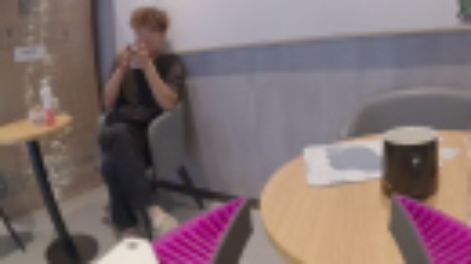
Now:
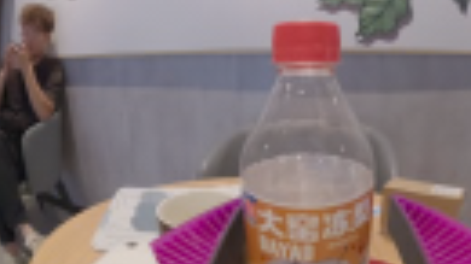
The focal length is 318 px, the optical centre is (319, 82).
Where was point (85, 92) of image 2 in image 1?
[207, 82]
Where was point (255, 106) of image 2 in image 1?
[375, 82]
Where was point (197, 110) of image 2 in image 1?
[322, 89]
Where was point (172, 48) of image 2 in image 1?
[295, 36]
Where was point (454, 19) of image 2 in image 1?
out of view
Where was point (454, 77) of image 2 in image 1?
out of view
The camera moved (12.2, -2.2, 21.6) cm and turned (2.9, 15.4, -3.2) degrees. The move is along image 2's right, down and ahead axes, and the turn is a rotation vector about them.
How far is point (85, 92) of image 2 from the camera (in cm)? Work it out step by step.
In image 1: (207, 82)
Lens distortion: too large to triangulate
Depth by eye ≈ 134.8 cm
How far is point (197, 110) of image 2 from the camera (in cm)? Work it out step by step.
In image 1: (322, 89)
Lens distortion: too large to triangulate
Depth by eye ≈ 133.0 cm
